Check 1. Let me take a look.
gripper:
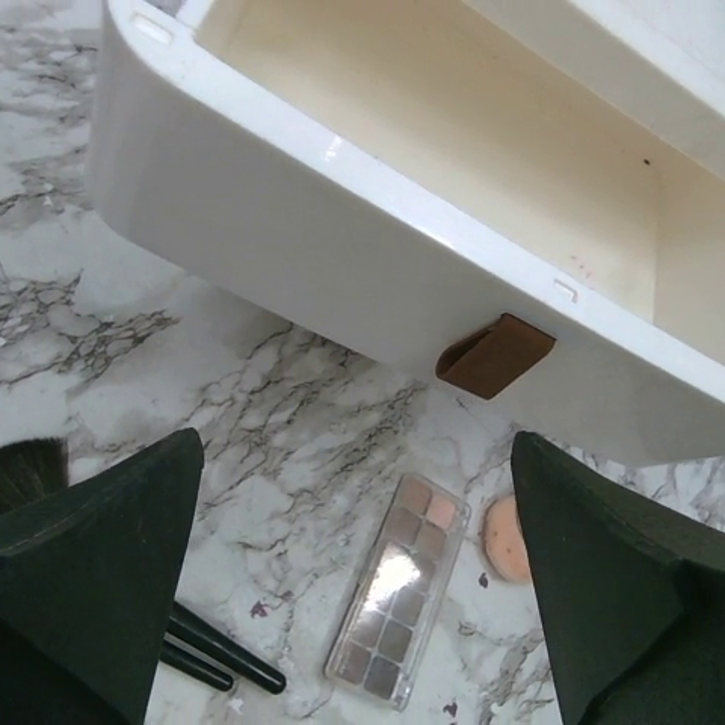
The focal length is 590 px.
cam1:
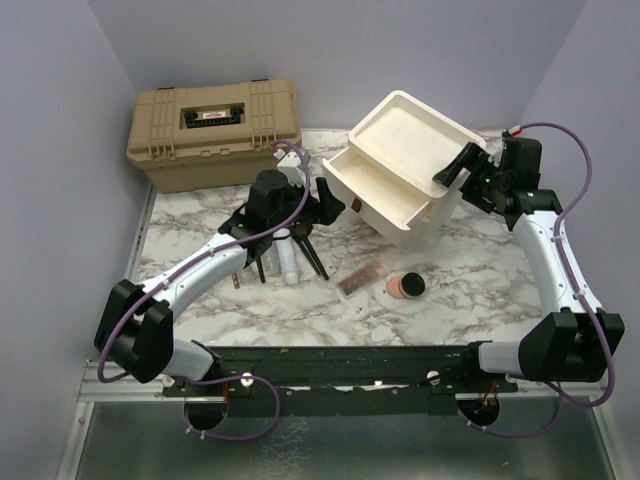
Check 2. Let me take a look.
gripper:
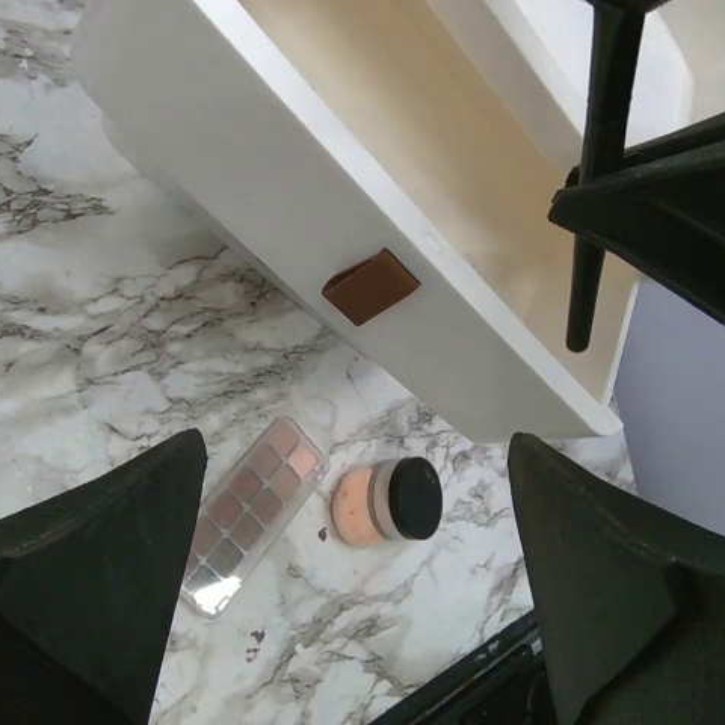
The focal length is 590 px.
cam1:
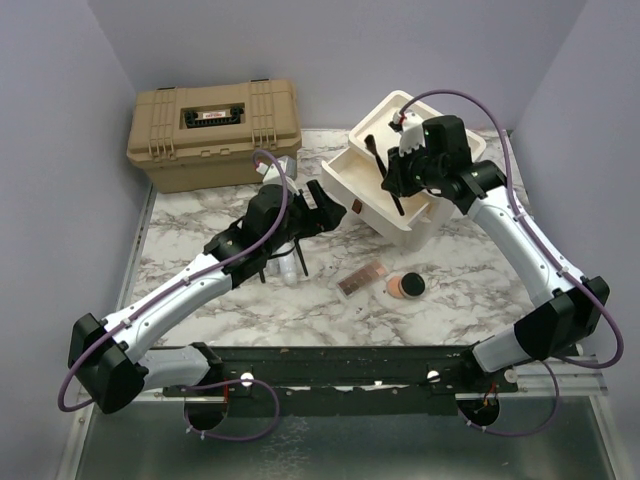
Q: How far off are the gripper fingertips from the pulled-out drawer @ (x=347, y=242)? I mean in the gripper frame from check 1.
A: 5.5 cm
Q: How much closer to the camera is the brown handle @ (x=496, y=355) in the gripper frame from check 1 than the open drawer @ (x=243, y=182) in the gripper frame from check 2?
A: 3.1 cm
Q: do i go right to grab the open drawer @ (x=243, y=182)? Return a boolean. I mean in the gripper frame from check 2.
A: false
